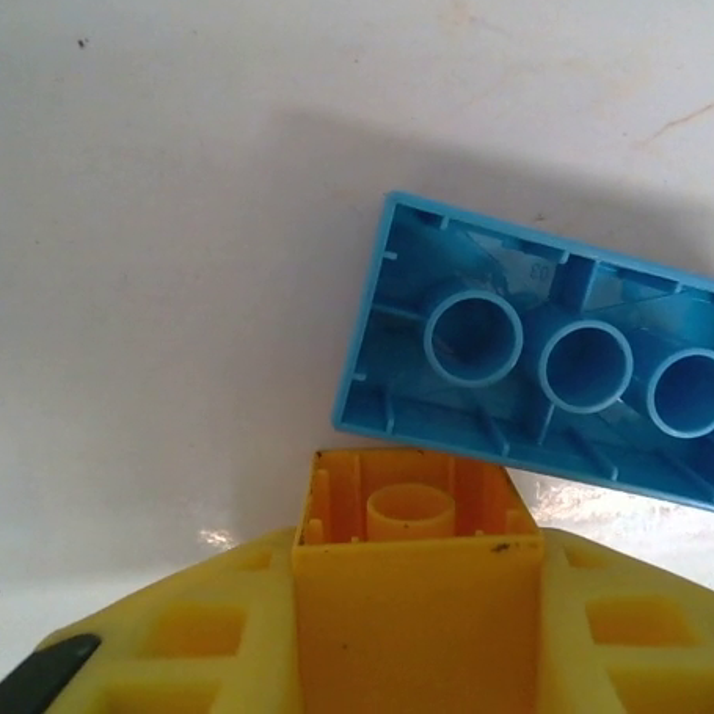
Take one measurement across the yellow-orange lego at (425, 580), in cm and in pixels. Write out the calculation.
Physical size ≈ 2.9 cm
Edges: (295, 582), (539, 580)
Apparent size = √((539 - 295)² + (582 - 580)²) = 244 px
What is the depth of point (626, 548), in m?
0.114
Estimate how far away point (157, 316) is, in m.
0.099
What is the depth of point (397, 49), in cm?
9.4
